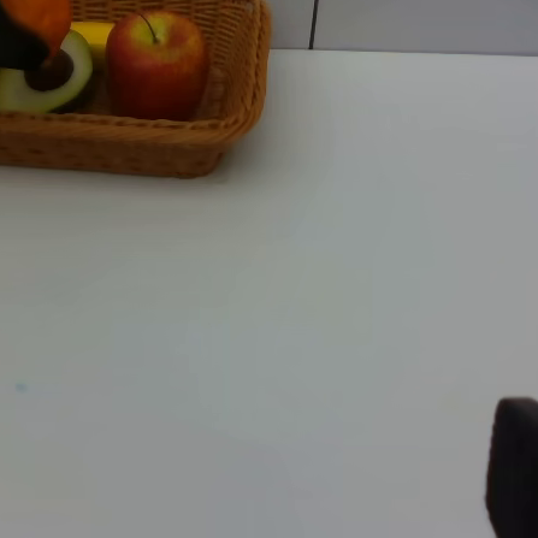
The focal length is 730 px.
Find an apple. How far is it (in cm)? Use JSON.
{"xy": [157, 63], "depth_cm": 54.1}
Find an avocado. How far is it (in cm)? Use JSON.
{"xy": [45, 78], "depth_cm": 57.1}
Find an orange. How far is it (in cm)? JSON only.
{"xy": [33, 3], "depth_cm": 48.1}
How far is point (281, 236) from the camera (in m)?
0.535
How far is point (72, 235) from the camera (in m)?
0.530
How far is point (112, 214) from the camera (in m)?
0.545
